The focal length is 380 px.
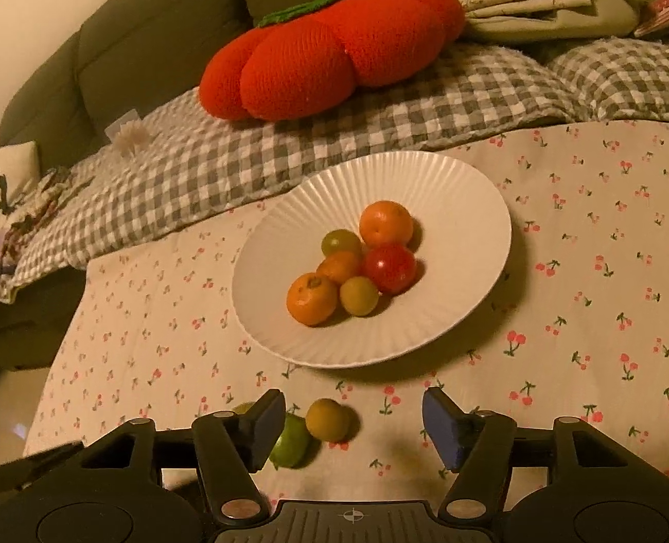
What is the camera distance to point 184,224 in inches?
18.38

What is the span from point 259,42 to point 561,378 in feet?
1.527

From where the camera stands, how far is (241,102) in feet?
1.354

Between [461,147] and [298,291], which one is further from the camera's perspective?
[461,147]

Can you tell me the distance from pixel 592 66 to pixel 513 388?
42.1cm

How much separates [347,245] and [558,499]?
0.257 m

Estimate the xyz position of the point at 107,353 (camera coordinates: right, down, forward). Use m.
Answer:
(-0.260, 0.087, 0.376)

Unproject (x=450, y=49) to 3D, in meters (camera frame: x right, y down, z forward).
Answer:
(0.154, -0.312, 0.451)

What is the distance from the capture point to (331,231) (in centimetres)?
33.6

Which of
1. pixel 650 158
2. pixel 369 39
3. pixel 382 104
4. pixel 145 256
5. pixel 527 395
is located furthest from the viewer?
pixel 145 256

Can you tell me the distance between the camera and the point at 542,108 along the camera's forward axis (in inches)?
12.51

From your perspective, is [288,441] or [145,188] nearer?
[288,441]

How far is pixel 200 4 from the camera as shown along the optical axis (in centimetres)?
74.1

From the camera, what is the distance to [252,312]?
27.4cm

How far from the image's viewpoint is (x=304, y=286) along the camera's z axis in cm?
25.3

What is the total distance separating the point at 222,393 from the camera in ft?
0.917

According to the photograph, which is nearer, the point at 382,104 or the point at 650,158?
the point at 650,158

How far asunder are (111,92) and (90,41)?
0.221 meters

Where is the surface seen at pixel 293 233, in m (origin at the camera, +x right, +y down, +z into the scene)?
(-0.036, -0.033, 0.336)

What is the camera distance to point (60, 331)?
0.763 meters

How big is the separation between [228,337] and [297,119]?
27.0 cm

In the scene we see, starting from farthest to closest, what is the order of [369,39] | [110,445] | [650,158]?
[369,39] → [650,158] → [110,445]

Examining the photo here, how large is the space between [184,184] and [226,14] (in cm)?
60.1
